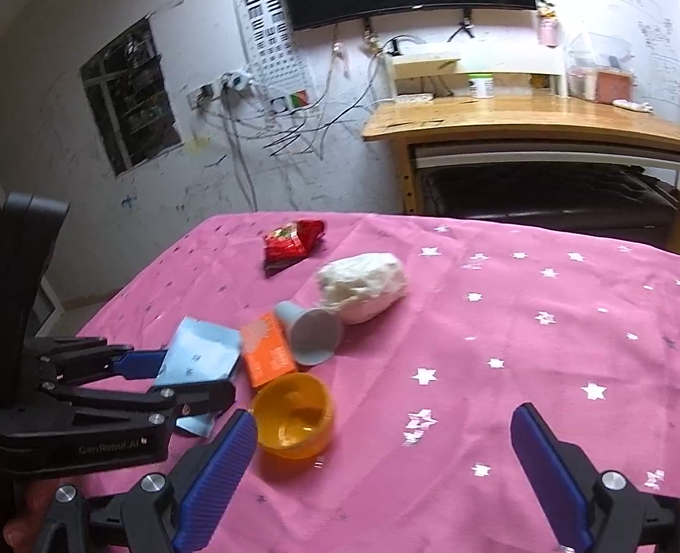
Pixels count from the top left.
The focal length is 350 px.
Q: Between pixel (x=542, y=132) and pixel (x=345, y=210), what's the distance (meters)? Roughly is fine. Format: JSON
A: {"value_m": 1.05}
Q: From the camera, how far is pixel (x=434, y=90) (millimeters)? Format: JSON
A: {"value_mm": 1258}
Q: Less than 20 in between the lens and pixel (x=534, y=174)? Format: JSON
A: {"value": false}
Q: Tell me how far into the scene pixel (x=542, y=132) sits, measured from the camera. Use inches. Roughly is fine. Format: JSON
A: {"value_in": 29}
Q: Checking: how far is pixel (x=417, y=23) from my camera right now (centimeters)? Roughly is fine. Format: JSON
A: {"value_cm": 112}
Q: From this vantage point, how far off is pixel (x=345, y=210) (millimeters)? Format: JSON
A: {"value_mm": 1661}
